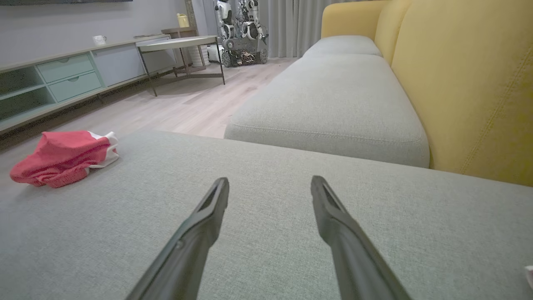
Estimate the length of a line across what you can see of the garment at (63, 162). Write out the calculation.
Actual size ≈ 9.8 cm
Edges: (63, 131), (64, 185)
Apparent size = √((64 - 63)² + (185 - 131)²) = 54 px
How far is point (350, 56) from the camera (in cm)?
117.6
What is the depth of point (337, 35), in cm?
236.2
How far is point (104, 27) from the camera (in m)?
2.018
